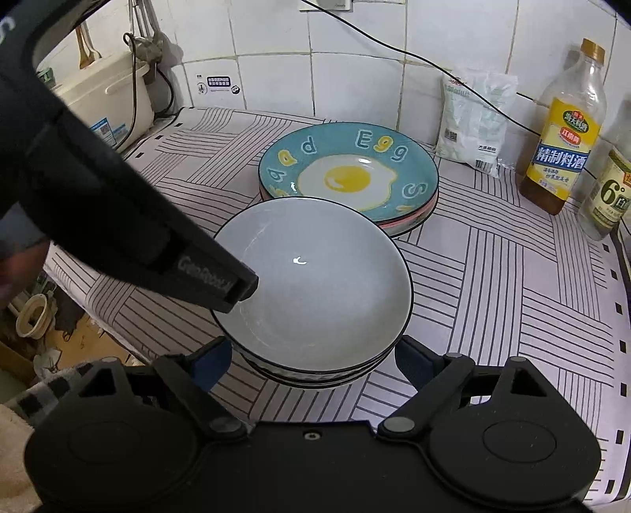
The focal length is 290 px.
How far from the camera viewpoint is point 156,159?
43.9 cm

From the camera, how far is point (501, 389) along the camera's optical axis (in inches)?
2.49

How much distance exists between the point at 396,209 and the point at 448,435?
0.865 feet

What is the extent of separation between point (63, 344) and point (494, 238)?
1516 millimetres

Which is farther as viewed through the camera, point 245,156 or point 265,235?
point 245,156

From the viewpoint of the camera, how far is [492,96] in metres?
0.28

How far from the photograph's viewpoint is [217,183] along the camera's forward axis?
371 mm

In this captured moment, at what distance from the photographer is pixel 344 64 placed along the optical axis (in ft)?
1.22

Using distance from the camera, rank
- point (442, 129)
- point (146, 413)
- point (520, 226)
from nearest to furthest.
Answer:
point (146, 413) < point (520, 226) < point (442, 129)

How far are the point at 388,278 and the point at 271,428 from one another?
4.65 inches

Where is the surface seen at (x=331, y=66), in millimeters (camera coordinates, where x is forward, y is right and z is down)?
(382, 35, -337)

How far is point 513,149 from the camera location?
343mm

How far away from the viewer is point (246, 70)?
0.44 metres

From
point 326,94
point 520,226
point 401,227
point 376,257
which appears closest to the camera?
point 376,257

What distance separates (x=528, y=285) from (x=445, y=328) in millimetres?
123

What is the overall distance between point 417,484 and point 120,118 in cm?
66.4

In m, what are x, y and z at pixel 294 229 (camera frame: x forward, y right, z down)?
(0.178, -0.009, -0.029)

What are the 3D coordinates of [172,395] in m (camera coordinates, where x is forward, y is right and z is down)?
(0.068, -0.037, 0.033)

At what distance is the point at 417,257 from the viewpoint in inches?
10.92

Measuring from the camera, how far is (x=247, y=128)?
463 millimetres

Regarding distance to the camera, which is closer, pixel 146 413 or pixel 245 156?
pixel 146 413

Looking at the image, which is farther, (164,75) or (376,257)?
(164,75)

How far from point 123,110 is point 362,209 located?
523mm
